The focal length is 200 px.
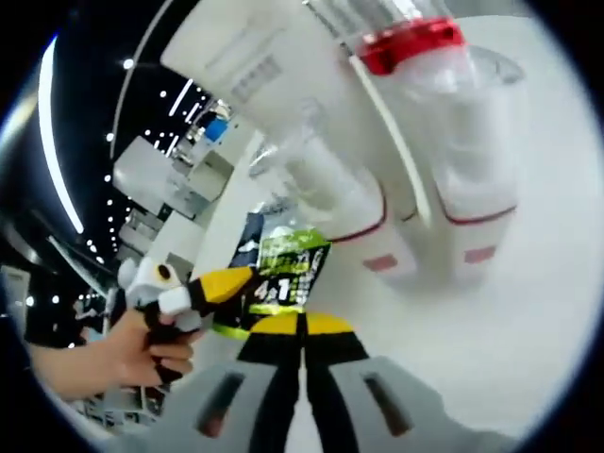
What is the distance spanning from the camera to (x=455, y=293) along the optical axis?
3.68 inches

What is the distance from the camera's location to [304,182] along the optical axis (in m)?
0.063

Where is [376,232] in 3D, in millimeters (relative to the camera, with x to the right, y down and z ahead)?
(27, 3, 70)

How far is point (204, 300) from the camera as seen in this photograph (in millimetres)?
162

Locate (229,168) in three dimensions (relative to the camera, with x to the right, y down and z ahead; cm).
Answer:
(-140.1, -107.1, 349.4)

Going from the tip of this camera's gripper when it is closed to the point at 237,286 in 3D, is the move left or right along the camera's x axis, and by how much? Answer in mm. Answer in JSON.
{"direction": "left", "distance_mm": 74}

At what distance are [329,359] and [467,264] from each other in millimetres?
70

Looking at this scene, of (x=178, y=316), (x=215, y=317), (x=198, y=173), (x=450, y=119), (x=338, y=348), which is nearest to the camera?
(x=450, y=119)

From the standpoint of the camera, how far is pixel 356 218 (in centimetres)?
6.6

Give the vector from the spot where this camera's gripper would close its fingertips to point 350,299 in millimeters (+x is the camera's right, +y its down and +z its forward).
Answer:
(26, 4, 17)

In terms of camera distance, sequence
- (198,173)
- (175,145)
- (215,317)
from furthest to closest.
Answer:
(175,145) → (198,173) → (215,317)

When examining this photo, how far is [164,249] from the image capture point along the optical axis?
61.61 inches

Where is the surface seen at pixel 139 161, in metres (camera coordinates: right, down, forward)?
(-3.584, -1.370, 3.048)

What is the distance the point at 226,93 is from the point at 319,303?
0.162 m

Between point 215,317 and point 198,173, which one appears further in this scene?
point 198,173

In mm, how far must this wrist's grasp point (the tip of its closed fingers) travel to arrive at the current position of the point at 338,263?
50

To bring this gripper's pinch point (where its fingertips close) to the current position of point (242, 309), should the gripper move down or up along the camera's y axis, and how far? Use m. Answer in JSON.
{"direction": "down", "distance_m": 0.030}

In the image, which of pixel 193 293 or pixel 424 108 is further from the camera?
pixel 193 293

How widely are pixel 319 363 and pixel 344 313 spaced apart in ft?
0.278

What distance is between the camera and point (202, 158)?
9.357ft

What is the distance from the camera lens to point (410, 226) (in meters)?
0.141

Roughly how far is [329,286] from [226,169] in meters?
3.783

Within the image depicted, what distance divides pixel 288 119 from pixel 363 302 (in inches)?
5.19

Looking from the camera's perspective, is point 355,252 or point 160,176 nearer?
point 355,252

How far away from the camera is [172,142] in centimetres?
387.9

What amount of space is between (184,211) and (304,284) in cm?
446.5

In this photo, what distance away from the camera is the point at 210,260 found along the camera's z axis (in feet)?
1.225
